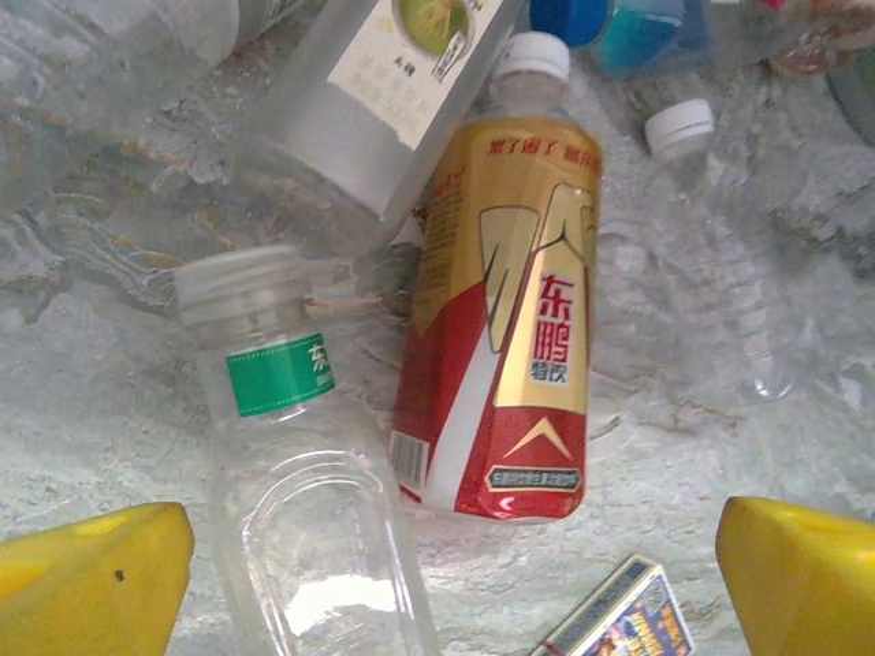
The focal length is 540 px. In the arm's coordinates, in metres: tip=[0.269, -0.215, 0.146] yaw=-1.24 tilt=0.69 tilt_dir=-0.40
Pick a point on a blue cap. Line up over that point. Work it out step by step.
Blue cap: pixel (579, 21)
Where the gripper would land: (330, 458)
Error right in the picture ≈ 0.107 m
Error up in the picture ≈ 0.170 m
Picture right, in the arm's axes = (cos(yaw), sin(yaw)) = (cos(-1.24), sin(-1.24)) = (0.325, -0.946)
Picture up, in the arm's axes = (-sin(yaw), cos(yaw)) = (0.946, 0.325)
Move = error right × picture right + error up × picture up = 0.107 × (0.325, -0.946) + 0.170 × (0.946, 0.325) = (0.196, -0.046) m
Target = tip + move = (0.269, -0.215) + (0.196, -0.046) = (0.465, -0.261) m
Distance to move = √(0.196² + (-0.046)²) = 0.201 m
Lined up already (within 0.02 m)? 0.201 ≥ 0.02, so no
